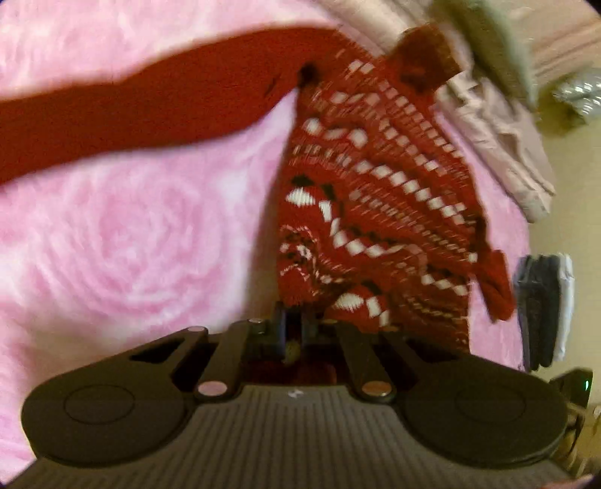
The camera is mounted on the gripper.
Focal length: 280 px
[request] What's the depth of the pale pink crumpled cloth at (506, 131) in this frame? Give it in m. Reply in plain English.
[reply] Maybe 0.534 m.
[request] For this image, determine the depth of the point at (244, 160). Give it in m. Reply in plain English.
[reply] 0.219 m or so.
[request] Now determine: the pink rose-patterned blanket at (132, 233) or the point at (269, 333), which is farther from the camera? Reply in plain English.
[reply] Looks like the pink rose-patterned blanket at (132, 233).
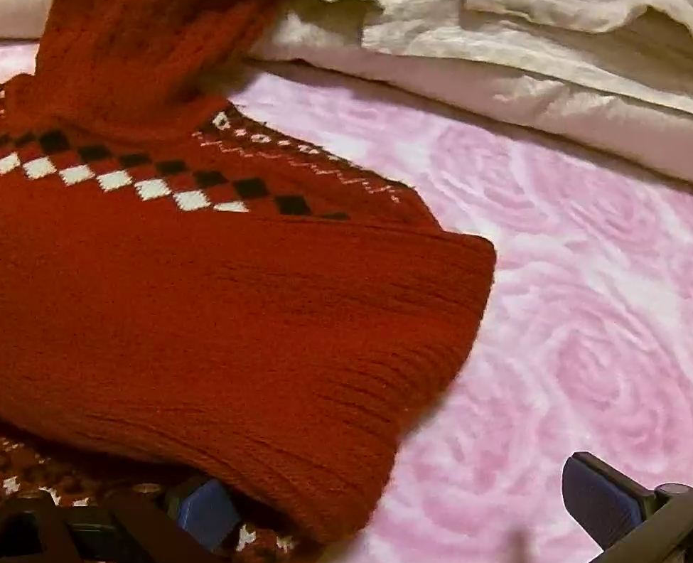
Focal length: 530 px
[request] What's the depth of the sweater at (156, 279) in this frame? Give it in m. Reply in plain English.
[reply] Maybe 0.204 m.
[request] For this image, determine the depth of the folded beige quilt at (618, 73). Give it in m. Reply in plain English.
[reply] 0.333 m or so.
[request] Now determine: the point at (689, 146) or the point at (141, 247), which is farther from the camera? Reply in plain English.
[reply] Looks like the point at (689, 146).
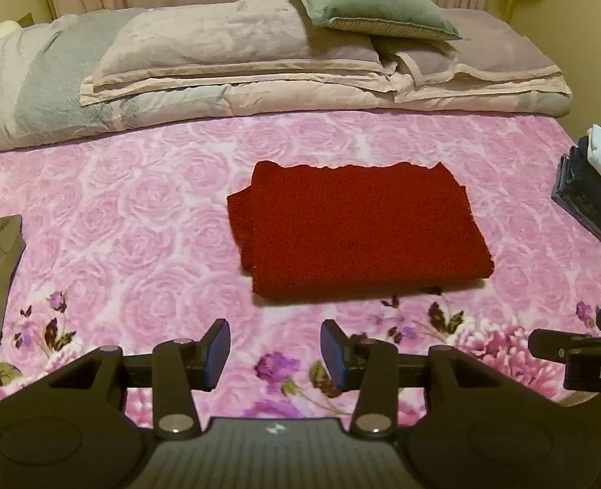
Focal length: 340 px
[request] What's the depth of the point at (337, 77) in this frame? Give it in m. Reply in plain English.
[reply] Maybe 0.726 m.
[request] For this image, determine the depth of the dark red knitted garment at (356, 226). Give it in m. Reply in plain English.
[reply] 0.552 m or so.
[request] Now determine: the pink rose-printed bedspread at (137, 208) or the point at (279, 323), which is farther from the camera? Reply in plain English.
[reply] Looks like the pink rose-printed bedspread at (137, 208).
